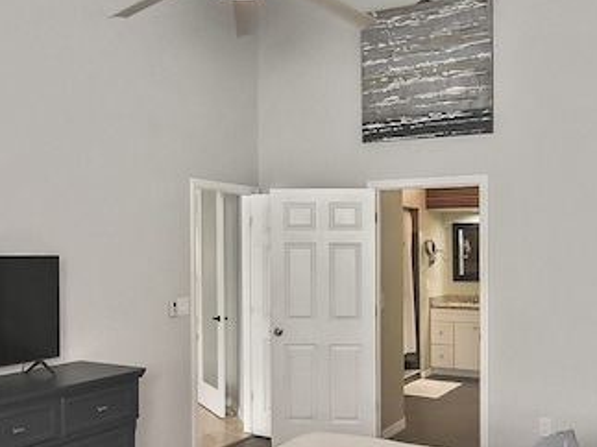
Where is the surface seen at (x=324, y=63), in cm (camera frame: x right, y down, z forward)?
(21, -124, 549)

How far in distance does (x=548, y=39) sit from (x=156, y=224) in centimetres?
290

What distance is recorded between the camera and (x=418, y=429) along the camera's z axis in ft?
19.6

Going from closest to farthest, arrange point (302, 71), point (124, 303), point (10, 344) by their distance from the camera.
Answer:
point (10, 344) → point (124, 303) → point (302, 71)

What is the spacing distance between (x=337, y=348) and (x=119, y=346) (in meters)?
1.61

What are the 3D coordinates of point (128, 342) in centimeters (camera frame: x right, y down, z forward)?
(-112, 79, 465)

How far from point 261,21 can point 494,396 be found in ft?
11.2

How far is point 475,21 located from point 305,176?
5.63 feet

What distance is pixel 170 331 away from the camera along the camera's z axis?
4.98 meters

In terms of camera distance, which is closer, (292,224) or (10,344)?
(10,344)

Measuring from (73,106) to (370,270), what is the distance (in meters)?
2.33

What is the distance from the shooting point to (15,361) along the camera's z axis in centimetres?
381

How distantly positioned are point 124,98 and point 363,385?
8.66 ft

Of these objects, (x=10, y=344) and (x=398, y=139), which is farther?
(x=398, y=139)

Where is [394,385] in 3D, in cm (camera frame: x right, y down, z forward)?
(82, 137, 585)

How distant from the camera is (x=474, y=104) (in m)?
4.83

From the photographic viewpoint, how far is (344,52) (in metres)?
5.41

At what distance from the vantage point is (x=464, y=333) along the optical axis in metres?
8.22

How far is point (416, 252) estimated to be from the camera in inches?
329

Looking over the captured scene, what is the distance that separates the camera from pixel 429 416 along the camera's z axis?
6.41m

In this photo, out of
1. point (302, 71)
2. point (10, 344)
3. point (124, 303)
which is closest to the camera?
point (10, 344)

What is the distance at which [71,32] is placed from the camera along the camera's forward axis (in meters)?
4.38
